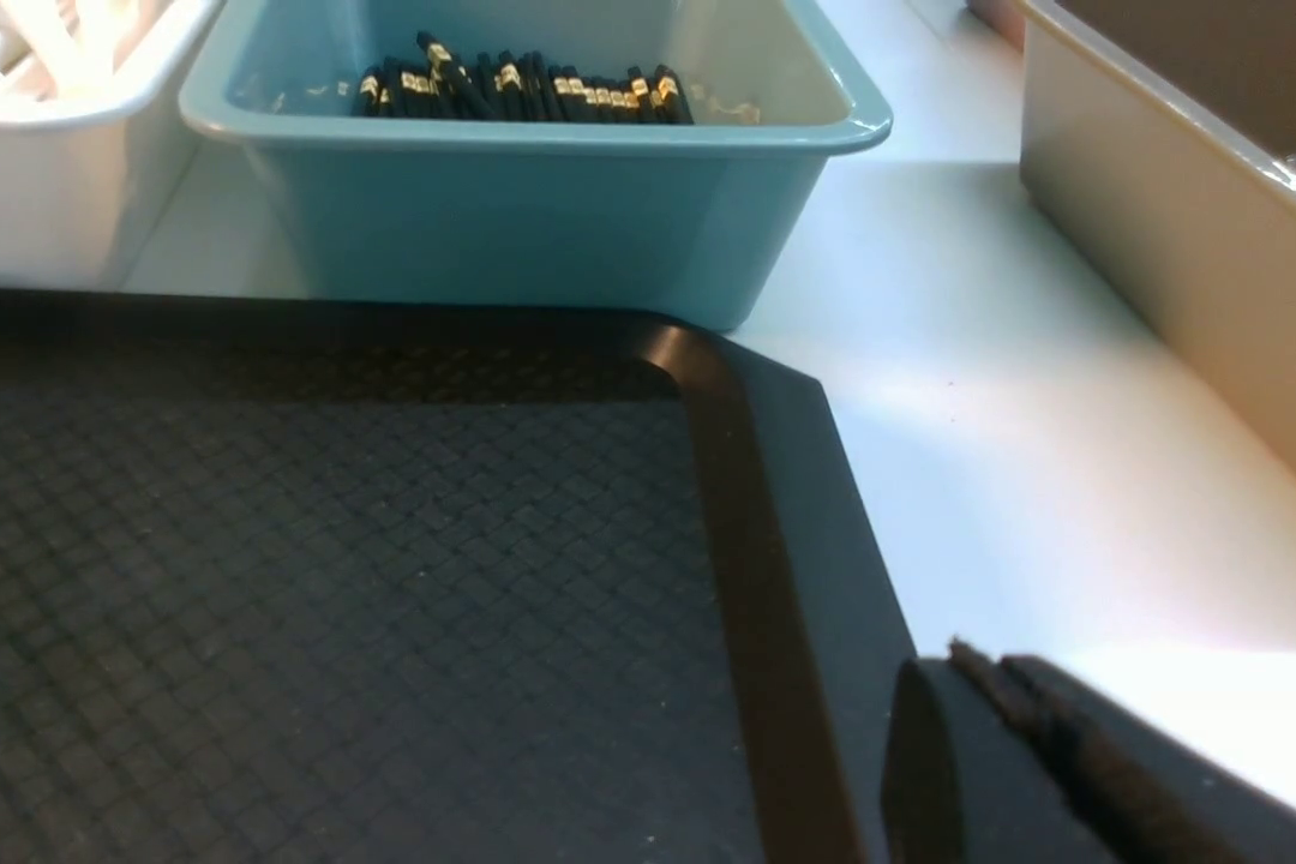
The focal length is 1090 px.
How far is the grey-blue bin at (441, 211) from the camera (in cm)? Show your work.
Physical size ≈ 18.8 cm
Opposite edges: (252, 165), (823, 165)
Size in pixels = 823 - 252 = 571 px
Depth = focal length × physical size / size in pixels = 1090 × 18.8 / 571 = 35.9 cm
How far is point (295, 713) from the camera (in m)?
0.268
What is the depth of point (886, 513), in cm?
35.5
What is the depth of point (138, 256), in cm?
43.5
